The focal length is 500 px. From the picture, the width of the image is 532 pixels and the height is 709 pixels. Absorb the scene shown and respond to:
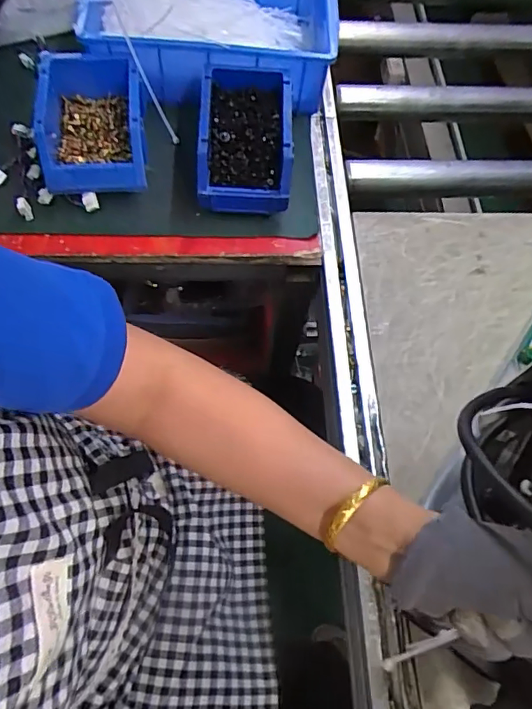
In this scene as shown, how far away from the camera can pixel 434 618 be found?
319mm

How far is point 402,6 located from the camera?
914 mm

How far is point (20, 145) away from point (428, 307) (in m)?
0.510

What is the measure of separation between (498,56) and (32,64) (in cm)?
73.4

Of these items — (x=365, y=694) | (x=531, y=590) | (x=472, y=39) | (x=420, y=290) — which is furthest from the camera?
(x=472, y=39)

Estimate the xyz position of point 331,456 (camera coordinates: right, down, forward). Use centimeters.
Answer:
(4.5, 7.1, 34.8)

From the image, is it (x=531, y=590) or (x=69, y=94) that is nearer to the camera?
(x=531, y=590)

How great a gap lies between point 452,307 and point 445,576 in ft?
1.137

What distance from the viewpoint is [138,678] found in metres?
0.516

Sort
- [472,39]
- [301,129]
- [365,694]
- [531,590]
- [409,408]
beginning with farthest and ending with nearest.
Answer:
[472,39], [301,129], [409,408], [365,694], [531,590]

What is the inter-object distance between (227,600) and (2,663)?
40.1 cm

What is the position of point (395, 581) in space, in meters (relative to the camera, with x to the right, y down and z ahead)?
(0.081, 0.143, 0.314)

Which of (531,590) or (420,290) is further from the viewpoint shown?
(420,290)

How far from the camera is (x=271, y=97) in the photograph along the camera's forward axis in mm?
581

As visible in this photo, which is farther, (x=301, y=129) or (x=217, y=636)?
(x=301, y=129)

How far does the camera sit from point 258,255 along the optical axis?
0.560 metres

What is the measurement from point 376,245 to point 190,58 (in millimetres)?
299

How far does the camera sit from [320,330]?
121.3cm

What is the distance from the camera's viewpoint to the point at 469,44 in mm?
833

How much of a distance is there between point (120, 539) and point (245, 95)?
507 mm

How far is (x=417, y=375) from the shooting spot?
0.531 meters

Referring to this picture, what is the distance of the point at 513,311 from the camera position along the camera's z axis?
1.878ft

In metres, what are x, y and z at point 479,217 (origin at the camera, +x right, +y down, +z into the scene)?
(0.265, -0.170, 0.621)
